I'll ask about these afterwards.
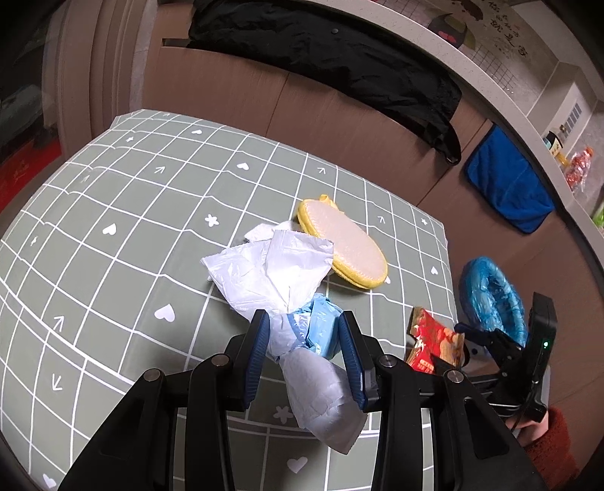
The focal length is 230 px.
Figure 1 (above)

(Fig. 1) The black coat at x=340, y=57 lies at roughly 34.3 cm from the camera.
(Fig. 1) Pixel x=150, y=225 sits 17.7 cm from the camera.
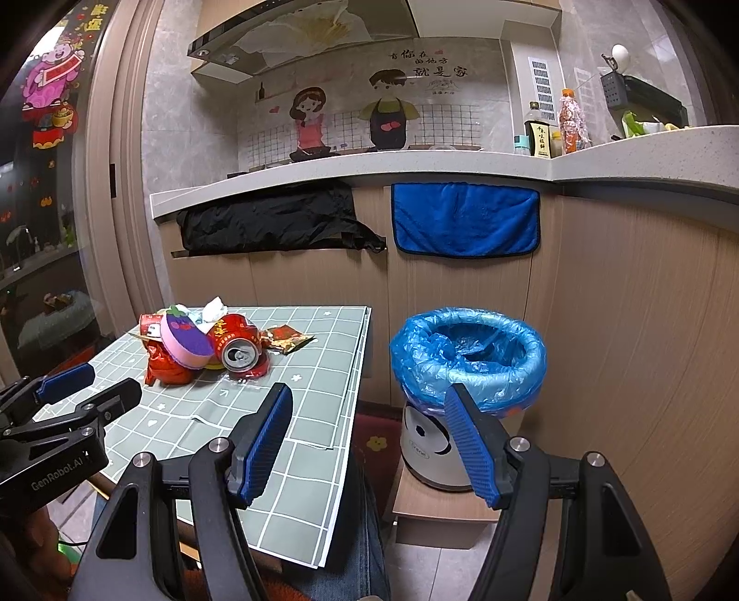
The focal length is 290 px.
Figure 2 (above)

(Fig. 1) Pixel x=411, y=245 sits 30.0 cm from the camera.
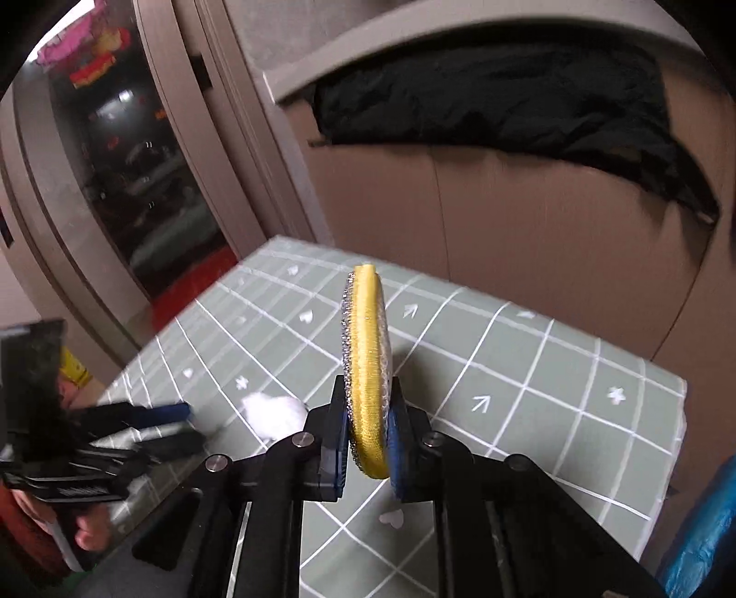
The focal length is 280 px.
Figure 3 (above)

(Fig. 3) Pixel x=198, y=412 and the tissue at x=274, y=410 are 9.8 cm apart.
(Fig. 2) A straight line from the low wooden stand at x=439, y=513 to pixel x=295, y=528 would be 35.7 cm long.
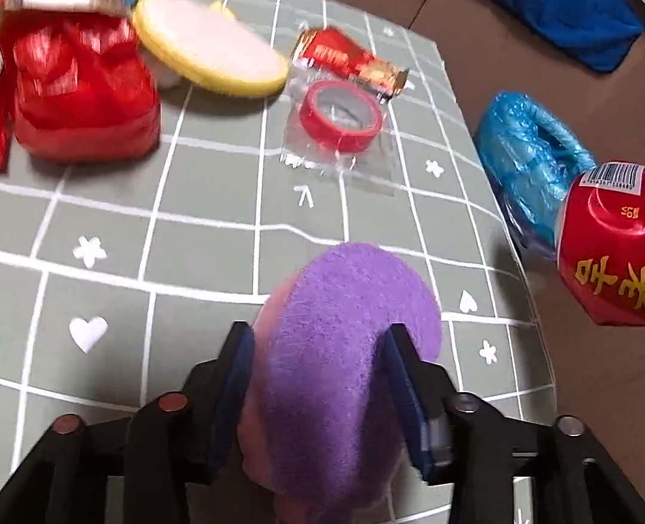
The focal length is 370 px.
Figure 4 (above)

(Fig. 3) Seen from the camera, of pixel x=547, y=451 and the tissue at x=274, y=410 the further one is the tissue at x=274, y=410.
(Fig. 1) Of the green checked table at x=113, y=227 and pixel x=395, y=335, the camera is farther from pixel x=395, y=335.
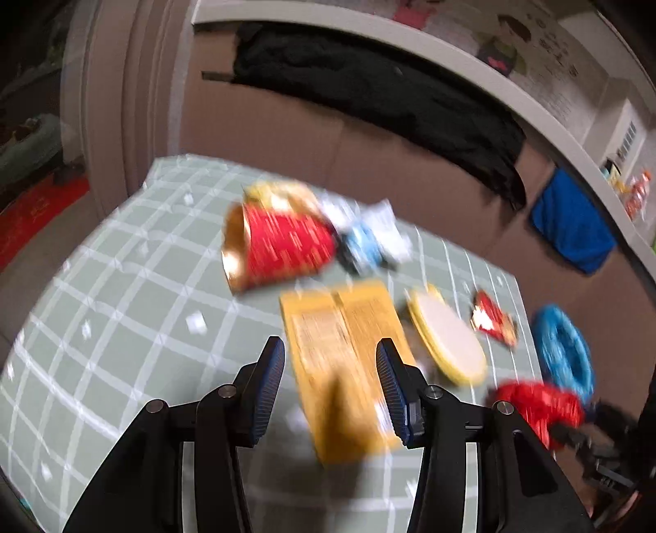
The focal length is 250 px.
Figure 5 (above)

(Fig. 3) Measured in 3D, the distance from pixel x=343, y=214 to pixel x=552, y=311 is 60.7 cm.
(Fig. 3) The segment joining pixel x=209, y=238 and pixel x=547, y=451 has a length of 130.2 cm.
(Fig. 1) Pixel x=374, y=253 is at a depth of 23.0 cm.
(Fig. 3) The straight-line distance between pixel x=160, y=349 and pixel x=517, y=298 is 60.0 cm.
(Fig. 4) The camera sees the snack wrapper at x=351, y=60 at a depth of 25.6 cm.
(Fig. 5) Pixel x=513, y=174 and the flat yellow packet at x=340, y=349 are 51.8 cm apart.
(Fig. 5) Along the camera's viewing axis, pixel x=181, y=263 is 20.8 cm out.
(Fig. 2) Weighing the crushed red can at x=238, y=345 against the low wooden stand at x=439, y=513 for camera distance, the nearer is the crushed red can.
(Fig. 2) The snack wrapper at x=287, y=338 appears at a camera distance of 47.1 cm.
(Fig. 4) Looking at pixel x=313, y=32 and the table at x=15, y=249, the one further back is pixel x=313, y=32.
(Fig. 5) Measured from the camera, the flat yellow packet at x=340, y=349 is 19.4 cm away.
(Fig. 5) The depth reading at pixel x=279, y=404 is 15.8 cm.
